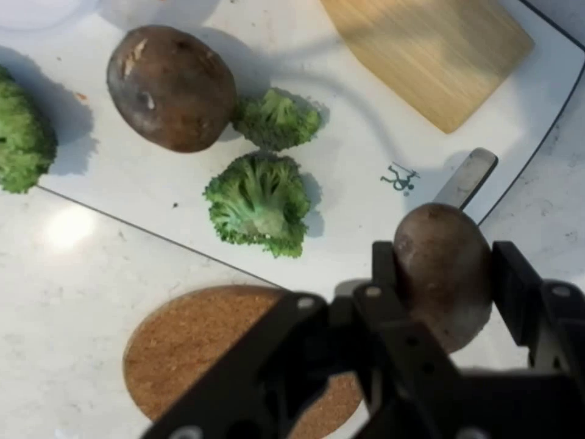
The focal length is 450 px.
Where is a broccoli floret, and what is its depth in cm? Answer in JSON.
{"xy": [259, 203], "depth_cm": 22.2}
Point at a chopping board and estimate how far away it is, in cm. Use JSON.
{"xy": [350, 208], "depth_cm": 26.7}
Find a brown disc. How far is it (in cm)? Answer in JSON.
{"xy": [191, 347], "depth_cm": 31.8}
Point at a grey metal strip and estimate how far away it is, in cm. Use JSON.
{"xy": [469, 177], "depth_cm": 26.4}
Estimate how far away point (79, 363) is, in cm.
32.9
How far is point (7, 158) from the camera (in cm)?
19.9
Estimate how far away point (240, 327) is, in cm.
31.1
